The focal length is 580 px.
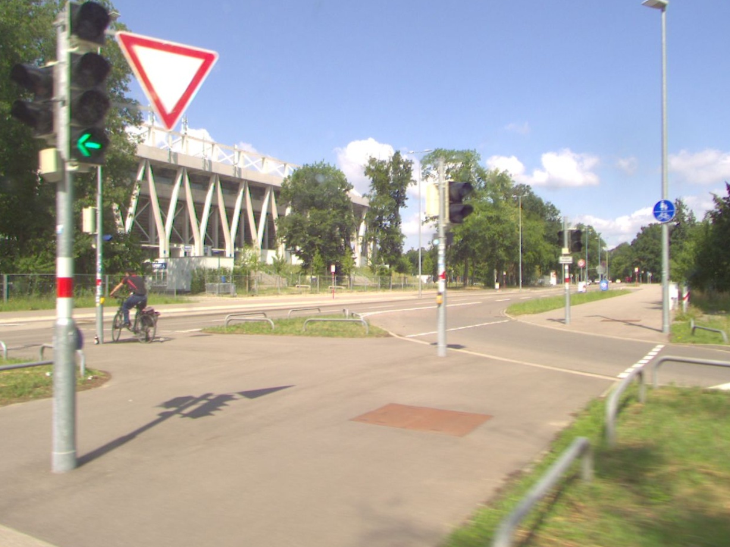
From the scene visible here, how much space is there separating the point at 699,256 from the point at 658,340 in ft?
70.7

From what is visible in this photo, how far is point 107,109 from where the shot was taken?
4448 mm

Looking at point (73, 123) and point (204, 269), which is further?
point (204, 269)

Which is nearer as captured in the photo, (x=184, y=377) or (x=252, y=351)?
(x=184, y=377)

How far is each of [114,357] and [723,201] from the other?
30.5 meters

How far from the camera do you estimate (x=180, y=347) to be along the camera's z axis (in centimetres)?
1268

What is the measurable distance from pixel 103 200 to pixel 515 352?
10.2m

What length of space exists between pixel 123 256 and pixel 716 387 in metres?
44.2

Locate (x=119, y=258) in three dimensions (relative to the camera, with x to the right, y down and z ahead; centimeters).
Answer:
(-1842, -108, 4395)

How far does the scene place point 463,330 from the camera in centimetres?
1727

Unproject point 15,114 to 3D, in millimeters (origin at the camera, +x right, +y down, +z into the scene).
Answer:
(-2719, -1190, 4568)

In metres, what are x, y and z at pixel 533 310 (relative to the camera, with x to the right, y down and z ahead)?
(7.85, 1.67, 27.13)

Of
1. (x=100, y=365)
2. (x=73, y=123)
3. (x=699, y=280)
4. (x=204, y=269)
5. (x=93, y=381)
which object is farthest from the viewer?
(x=204, y=269)

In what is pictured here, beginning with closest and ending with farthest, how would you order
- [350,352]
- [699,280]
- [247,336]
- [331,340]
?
1. [350,352]
2. [331,340]
3. [247,336]
4. [699,280]

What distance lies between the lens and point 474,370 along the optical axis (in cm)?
905

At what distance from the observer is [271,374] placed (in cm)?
871

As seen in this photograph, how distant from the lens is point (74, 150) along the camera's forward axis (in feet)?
14.3

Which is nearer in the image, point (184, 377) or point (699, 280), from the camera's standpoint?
point (184, 377)

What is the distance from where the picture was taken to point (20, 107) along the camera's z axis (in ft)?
14.8

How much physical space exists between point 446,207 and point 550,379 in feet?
11.7

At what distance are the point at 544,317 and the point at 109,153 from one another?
67.9ft

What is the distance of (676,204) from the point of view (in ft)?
49.5

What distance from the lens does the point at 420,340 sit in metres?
14.0
